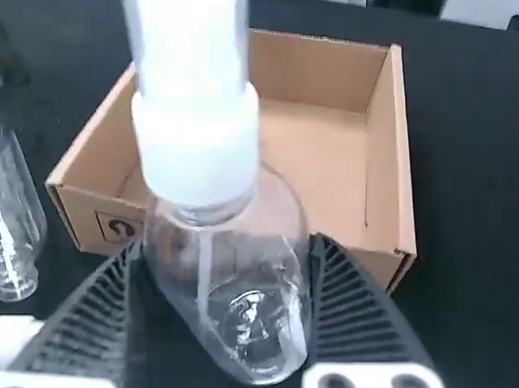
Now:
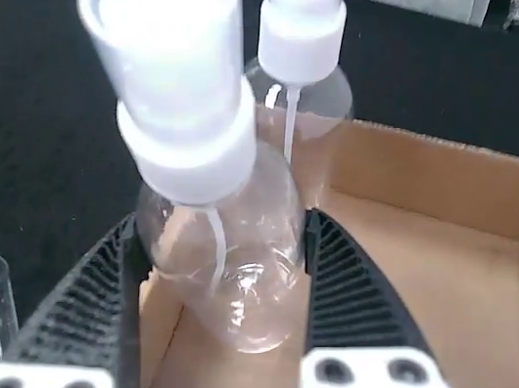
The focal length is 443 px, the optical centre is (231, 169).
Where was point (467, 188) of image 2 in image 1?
[325, 74]
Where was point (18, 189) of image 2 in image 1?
[12, 107]
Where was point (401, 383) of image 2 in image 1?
on the gripper
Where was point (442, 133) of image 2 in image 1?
hidden
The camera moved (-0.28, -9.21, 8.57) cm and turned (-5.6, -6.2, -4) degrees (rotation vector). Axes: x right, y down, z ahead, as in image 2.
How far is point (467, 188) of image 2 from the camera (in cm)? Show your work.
In image 1: (325, 74)
Lens distortion: small
Corrected for the turn = (325, 74) rotated by (5.6, 6.2, 4) degrees = (388, 33)
Disparity in y = 33 - 188 = -155 px
Pixels from centre = 33 - 169 = -136 px
Depth = (focal length * move down - pixels from centre * move ahead) / disparity = (443 * (-9.21) - (-136) * 8.57) / (-155) = (-4080.03 - (-1165.52)) / (-155) = -2914.51 / (-155) = 18.8 cm
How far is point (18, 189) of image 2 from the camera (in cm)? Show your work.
In image 1: (12, 107)
Lens distortion: small
Corrected for the turn = (12, 107) rotated by (5.6, 6.2, 4) degrees = (71, 53)
Disparity in y = 53 - 189 = -136 px
Pixels from centre = 53 - 169 = -116 px
Depth = (focal length * move down - pixels from centre * move ahead) / disparity = (443 * (-9.21) - (-116) * 8.57) / (-136) = (-4080.03 - (-994.12)) / (-136) = -3085.91 / (-136) = 22.7 cm
